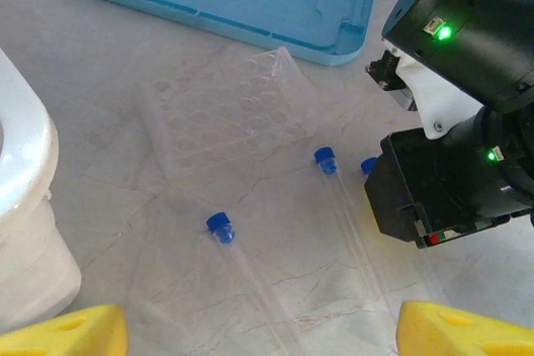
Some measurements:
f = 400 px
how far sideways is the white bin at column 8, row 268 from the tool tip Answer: Roughly 9.8 cm left.
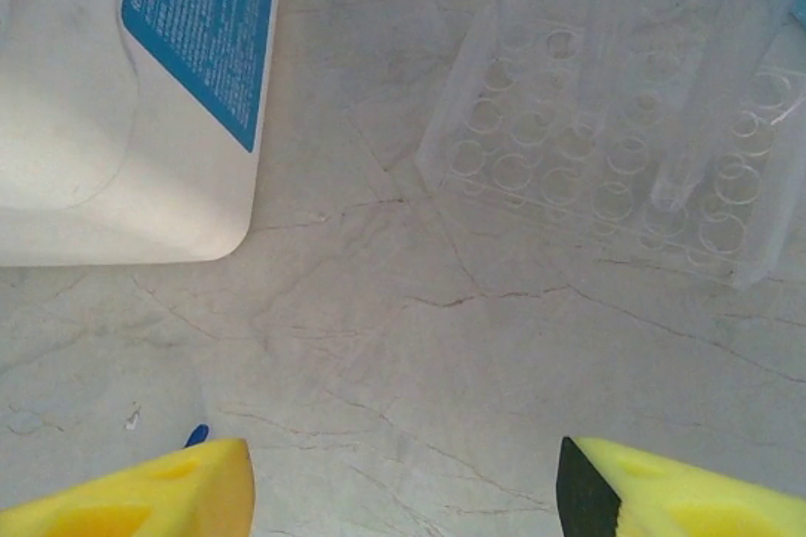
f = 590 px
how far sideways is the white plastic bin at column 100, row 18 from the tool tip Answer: Roughly 8.7 cm left.
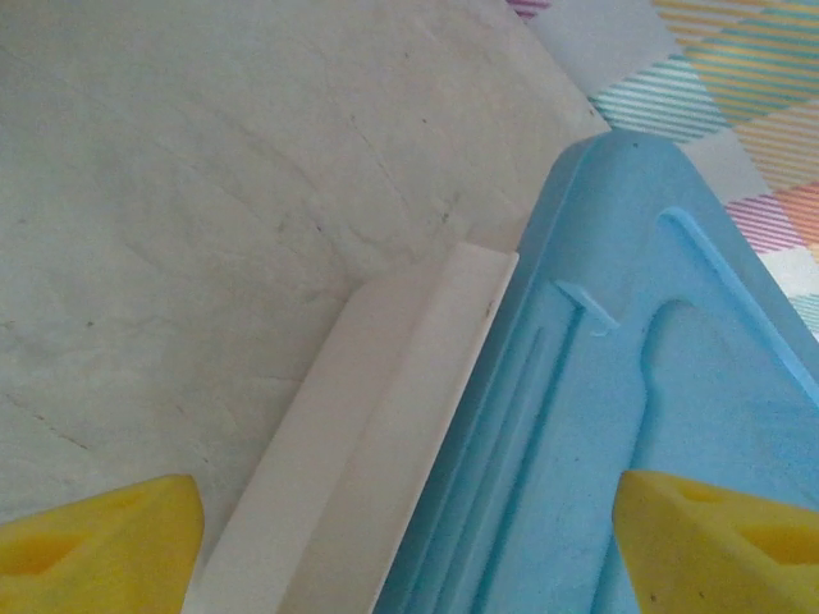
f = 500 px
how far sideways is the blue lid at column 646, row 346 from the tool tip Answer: Roughly 7.0 cm right.
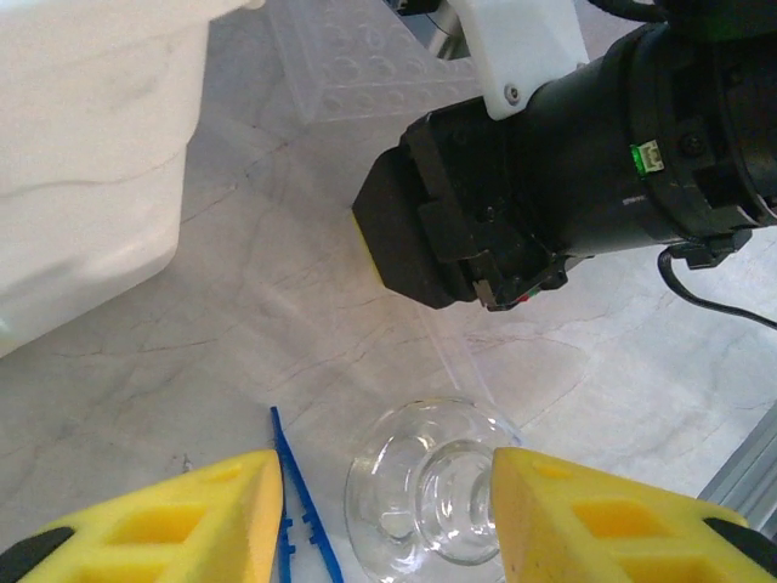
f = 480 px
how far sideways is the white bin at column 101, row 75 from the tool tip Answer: Roughly 4.4 cm left.
